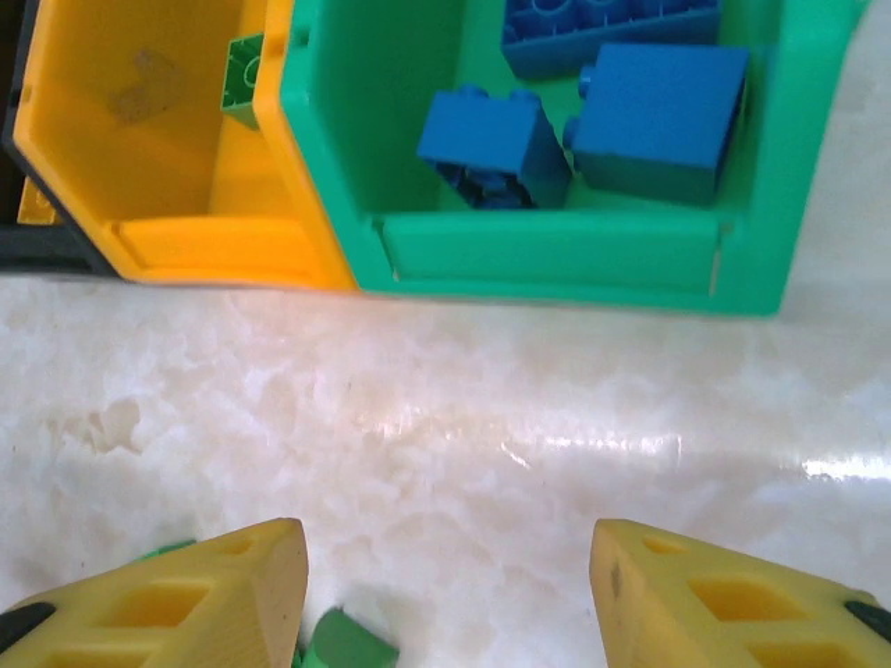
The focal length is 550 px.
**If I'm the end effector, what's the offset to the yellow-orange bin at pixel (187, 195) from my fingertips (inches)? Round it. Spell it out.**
left: five inches, up: one inch, forward: seven inches

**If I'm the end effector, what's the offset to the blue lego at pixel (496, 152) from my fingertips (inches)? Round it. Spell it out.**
right: one inch, up: two inches, forward: three inches

